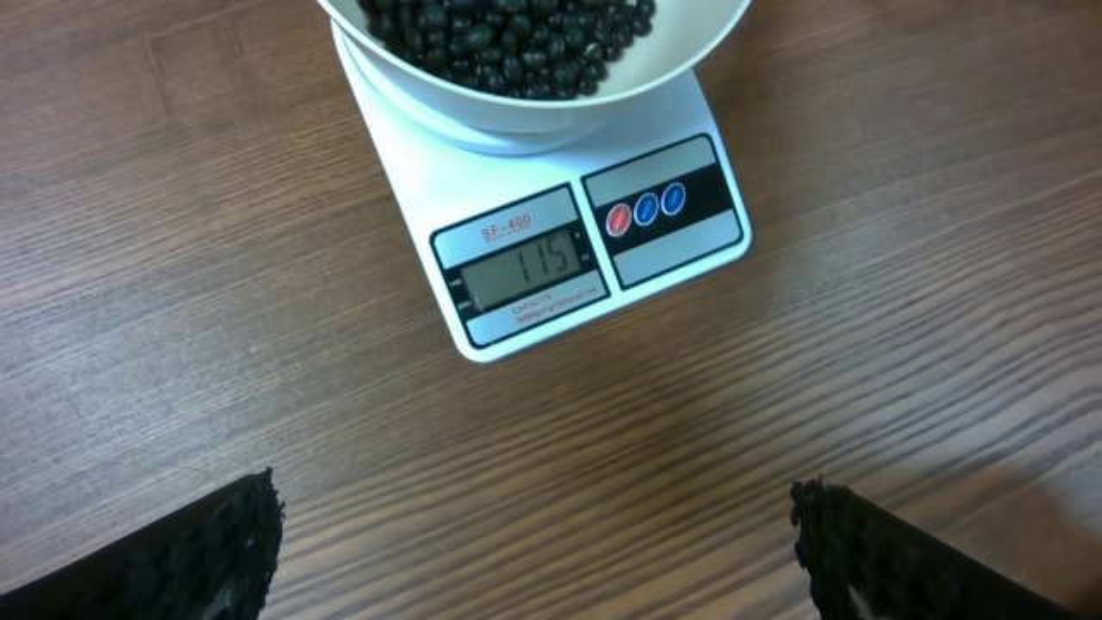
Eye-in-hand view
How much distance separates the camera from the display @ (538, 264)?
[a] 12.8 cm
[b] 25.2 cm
b

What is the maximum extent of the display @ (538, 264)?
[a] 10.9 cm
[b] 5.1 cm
b

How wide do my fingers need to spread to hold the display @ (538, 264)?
2.0 cm

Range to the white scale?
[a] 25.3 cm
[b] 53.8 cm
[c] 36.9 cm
a

